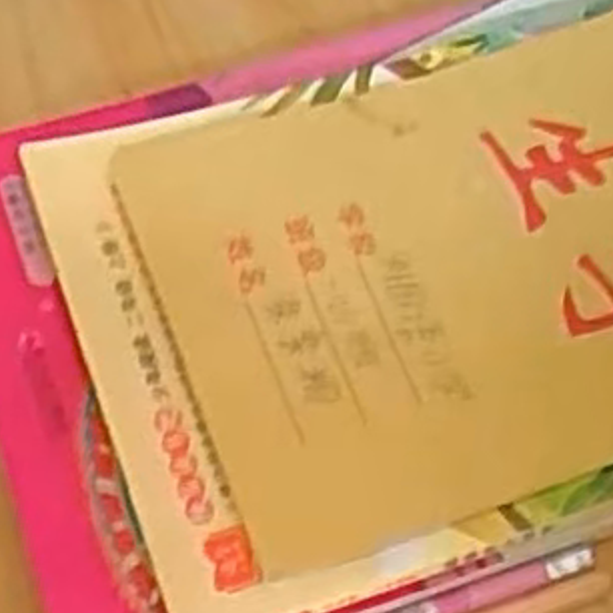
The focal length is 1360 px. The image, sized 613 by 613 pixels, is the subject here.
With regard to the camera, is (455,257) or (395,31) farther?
(395,31)

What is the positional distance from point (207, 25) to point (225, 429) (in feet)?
0.517

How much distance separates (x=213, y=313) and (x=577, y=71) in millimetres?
133

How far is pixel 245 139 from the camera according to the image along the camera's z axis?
0.390 m

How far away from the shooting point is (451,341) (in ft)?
1.157

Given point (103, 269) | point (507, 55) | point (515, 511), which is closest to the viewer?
point (515, 511)

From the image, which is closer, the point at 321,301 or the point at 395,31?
the point at 321,301

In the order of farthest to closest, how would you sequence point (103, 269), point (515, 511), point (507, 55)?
point (507, 55) > point (103, 269) > point (515, 511)

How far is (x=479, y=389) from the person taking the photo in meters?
0.347

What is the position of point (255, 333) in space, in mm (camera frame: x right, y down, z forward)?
(-13, 7, 356)

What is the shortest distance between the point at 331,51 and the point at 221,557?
0.537 ft

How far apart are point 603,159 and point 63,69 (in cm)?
16.9

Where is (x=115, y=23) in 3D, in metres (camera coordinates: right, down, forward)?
(-0.060, -0.089, 0.442)

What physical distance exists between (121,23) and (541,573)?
0.223m

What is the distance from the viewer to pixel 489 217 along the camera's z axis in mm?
374

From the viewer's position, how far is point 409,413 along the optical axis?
1.131 feet

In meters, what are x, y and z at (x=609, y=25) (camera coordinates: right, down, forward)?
(0.091, -0.084, 0.410)

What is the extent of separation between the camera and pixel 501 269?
365mm

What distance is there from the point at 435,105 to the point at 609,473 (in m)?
0.123

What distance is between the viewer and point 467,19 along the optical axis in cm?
42.3

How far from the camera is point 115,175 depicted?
1.256 ft

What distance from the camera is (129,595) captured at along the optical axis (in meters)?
0.331
